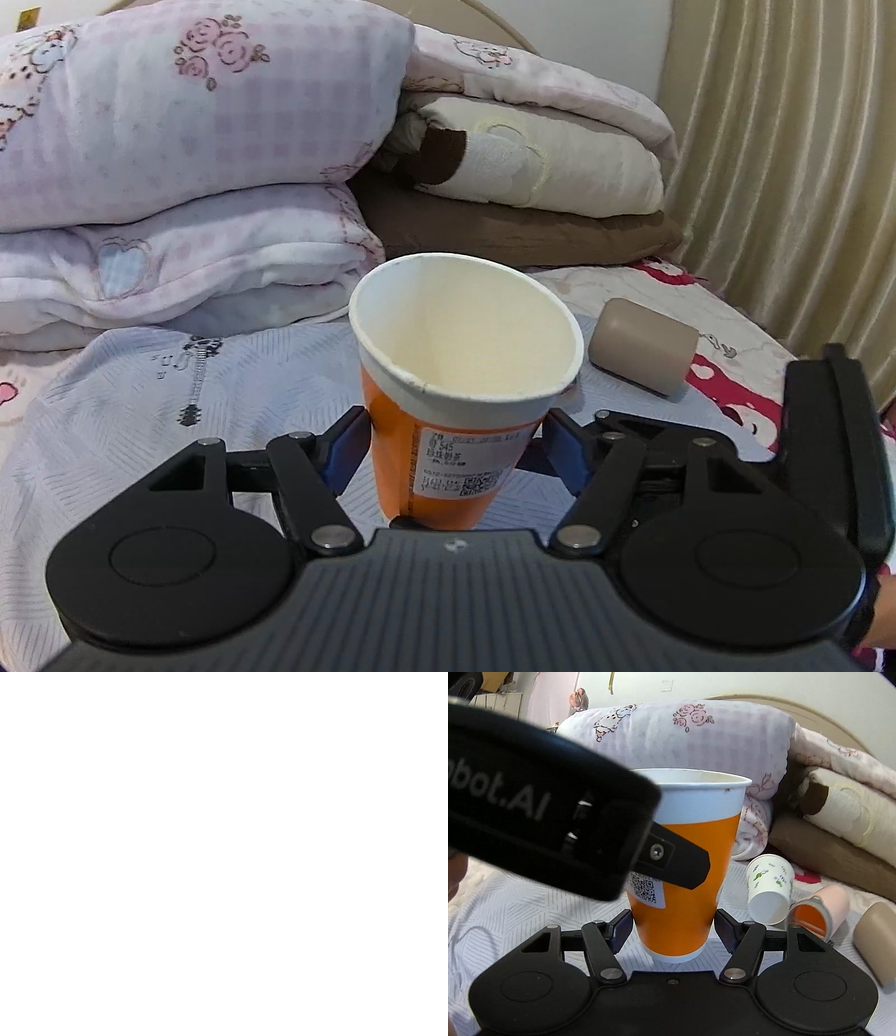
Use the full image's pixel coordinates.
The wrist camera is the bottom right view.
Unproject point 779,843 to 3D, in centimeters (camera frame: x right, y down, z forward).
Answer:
(24.9, -5.5, 43.7)

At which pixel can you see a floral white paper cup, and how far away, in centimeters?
(770, 890), 21.6 centimeters

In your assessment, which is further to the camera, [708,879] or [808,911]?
[808,911]

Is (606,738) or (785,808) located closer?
(606,738)

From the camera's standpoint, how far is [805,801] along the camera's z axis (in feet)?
1.287

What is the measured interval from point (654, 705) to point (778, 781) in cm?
31.6

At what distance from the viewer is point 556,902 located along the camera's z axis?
0.217 m

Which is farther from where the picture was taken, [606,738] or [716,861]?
[606,738]

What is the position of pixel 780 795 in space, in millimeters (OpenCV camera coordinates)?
(307, -203, 508)

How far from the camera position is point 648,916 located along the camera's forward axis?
10.9 cm

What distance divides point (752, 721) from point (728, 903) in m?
0.320

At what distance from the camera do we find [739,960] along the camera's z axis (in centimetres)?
6.4

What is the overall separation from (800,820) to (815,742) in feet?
0.655

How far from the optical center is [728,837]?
3.47 inches

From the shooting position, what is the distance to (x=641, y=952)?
18.6 cm

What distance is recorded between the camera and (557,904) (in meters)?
0.214

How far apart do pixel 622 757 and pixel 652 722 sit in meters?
0.104

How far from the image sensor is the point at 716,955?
0.621ft
